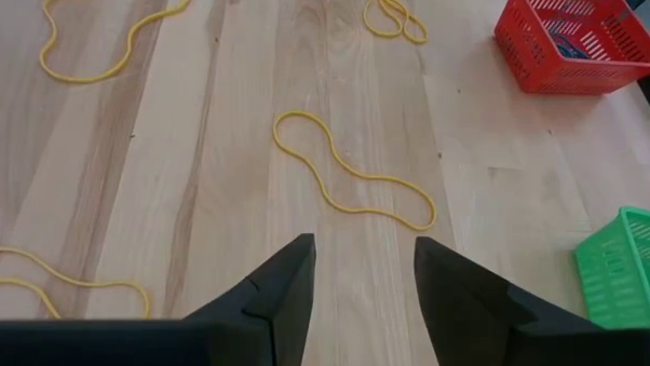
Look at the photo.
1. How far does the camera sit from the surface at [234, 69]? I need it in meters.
roughly 0.289 meters
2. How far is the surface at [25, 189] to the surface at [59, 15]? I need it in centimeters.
roughly 14.9 centimeters
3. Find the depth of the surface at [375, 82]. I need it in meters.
roughly 0.318 meters
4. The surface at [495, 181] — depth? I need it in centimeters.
roughly 29.7 centimeters
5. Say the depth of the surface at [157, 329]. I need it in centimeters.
roughly 3.5 centimeters
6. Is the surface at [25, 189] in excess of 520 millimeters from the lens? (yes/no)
no
